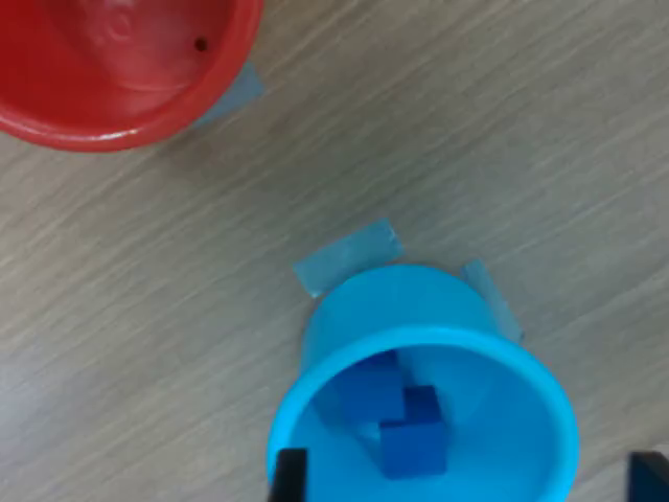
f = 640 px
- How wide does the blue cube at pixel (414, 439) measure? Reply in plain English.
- Approximately 0.026 metres.
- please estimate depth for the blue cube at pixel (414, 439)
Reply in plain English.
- Approximately 0.258 metres.
